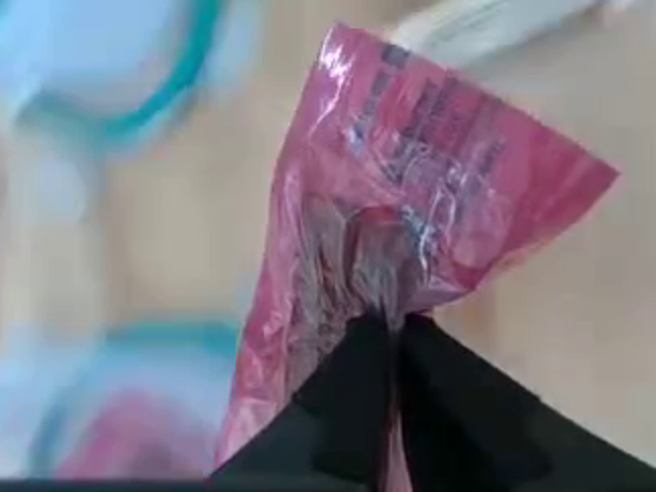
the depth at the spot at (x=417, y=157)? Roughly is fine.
11 cm.
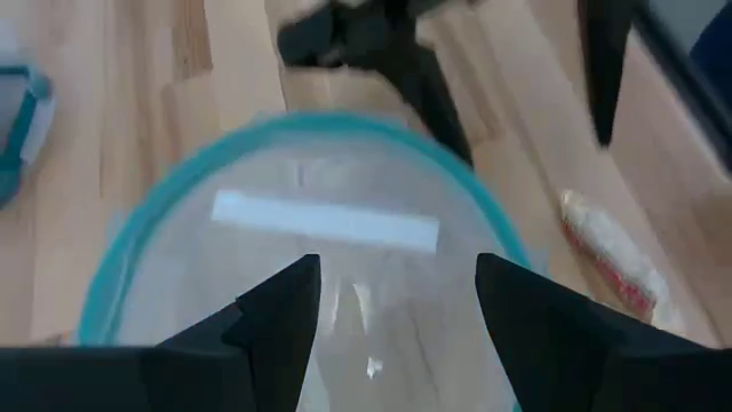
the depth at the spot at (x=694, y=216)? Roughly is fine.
20 cm.
